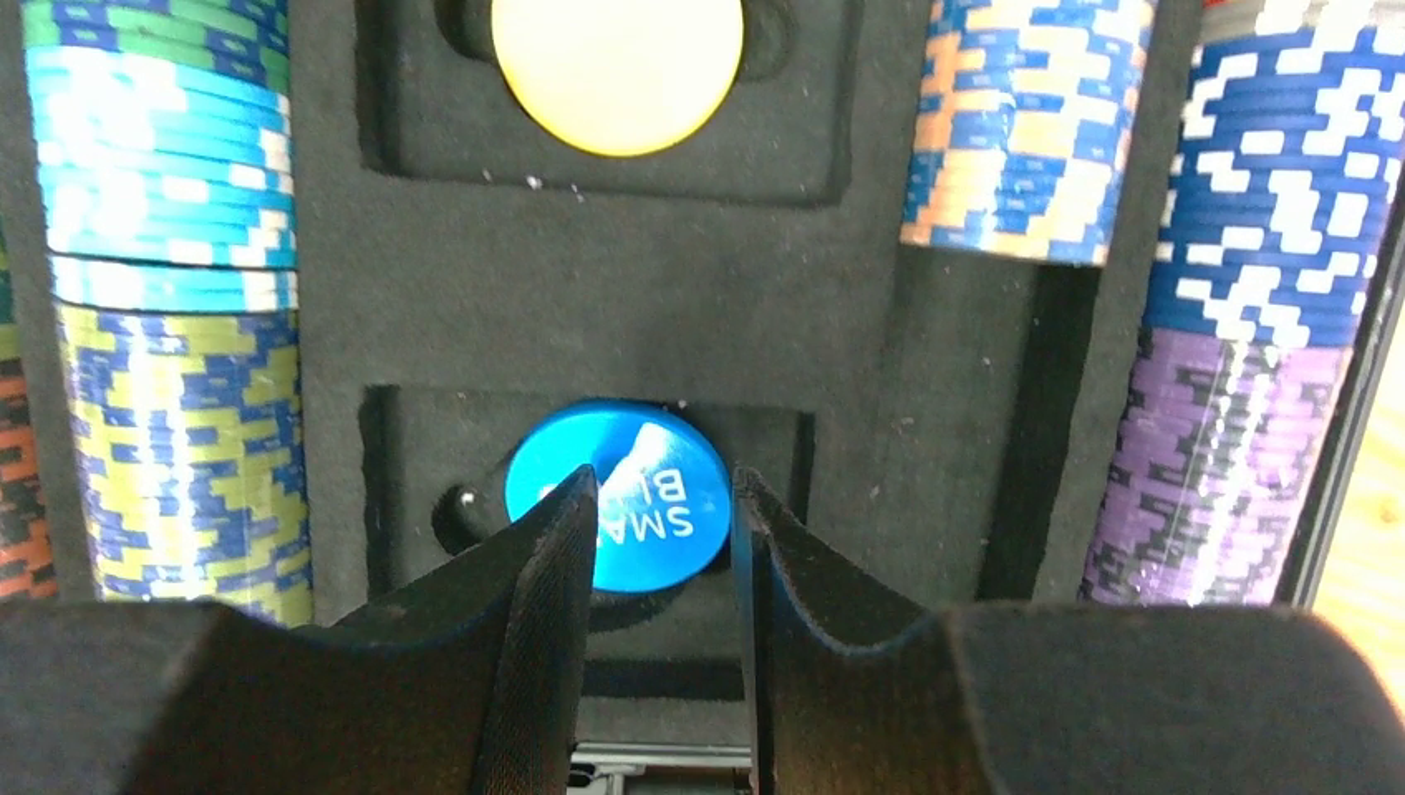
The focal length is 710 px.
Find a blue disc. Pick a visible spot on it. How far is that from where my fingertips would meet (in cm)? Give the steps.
Where the fingertips would meet: pixel (667, 487), depth ≈ 14.9 cm
Blue disc: pixel (660, 471), depth ≈ 15.3 cm
Forward = object depth - fingertip depth = 15.3 - 14.9 = 0.4 cm
Right of the fingertips ≈ -0.2 cm
Down from the fingertips ≈ -0.3 cm
Distance = sqrt(forward^2 + right^2 + down^2) = sqrt(0.4^2 + (-0.2)^2 + (-0.3)^2) = 0.5 cm
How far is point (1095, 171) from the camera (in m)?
0.12
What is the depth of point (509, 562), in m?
0.09
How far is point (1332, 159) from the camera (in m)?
0.12
